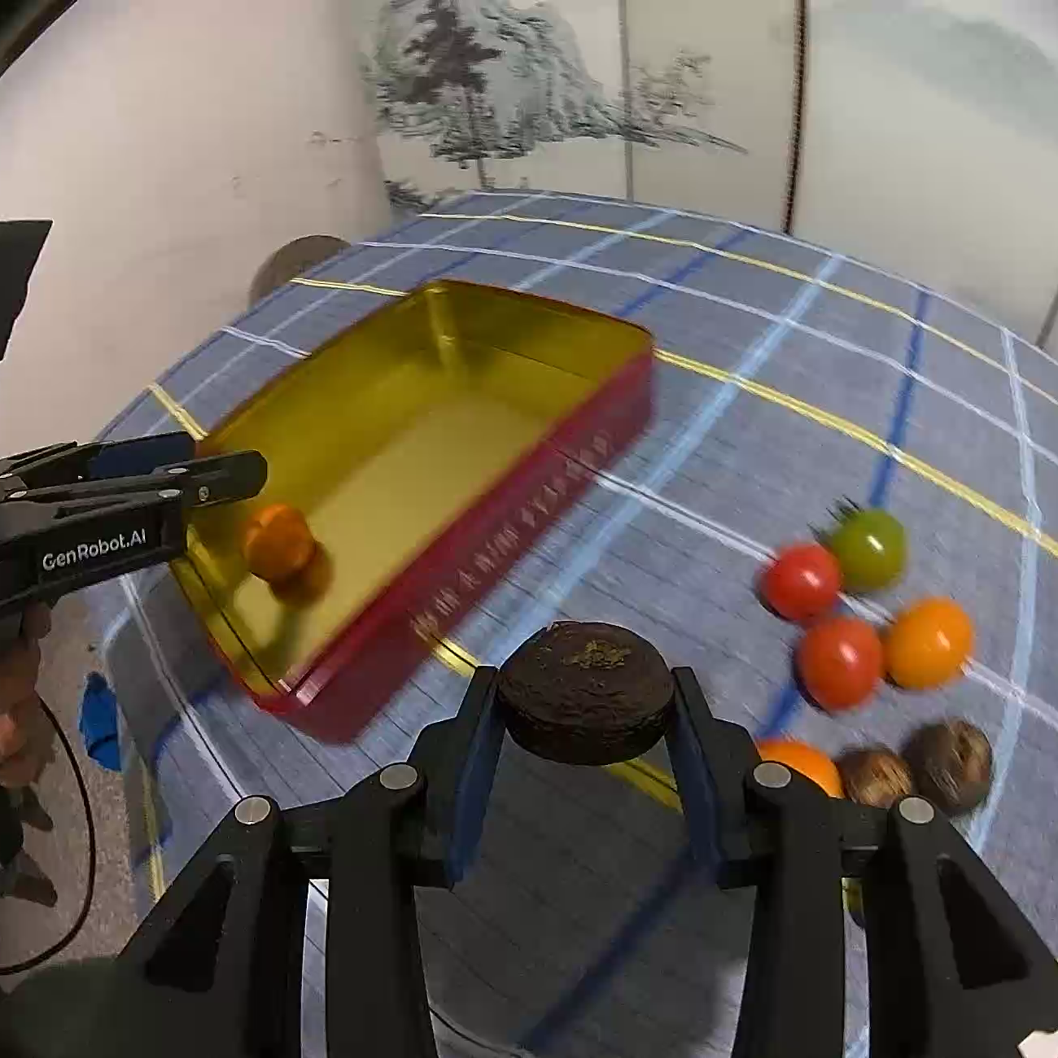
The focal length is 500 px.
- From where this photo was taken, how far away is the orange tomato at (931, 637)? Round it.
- The orange tomato at (931, 637) has a depth from the camera of 6 inches.
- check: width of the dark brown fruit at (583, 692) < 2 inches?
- Yes
